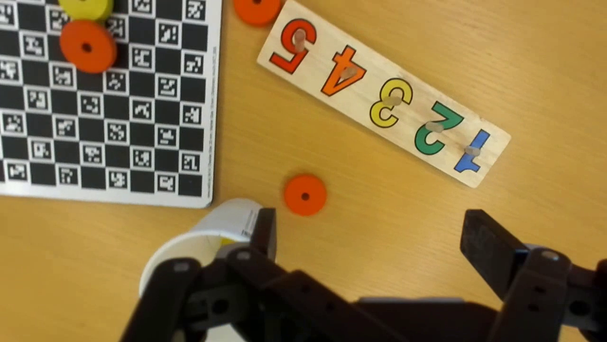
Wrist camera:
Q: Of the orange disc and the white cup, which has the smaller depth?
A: white cup
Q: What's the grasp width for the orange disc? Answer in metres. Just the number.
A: 0.039
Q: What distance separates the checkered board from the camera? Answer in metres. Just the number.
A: 0.283
